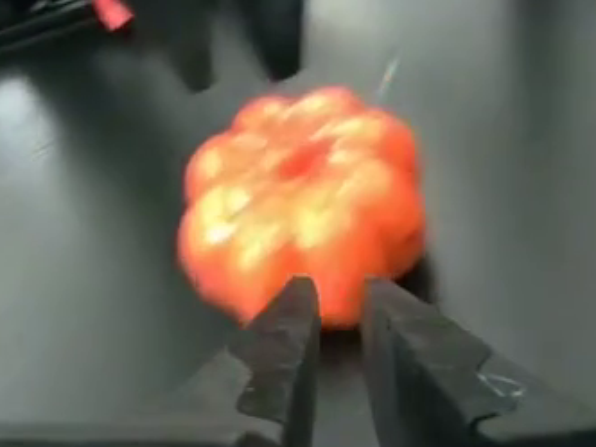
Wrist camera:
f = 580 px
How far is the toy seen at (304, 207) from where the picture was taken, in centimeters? 16.0 cm.
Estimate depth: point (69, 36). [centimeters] It's 37.4 cm away.
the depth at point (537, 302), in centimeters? Close to 18.3 cm.
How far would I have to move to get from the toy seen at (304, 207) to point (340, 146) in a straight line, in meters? 0.022 m
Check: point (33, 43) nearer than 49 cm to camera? yes
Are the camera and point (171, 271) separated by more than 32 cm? no
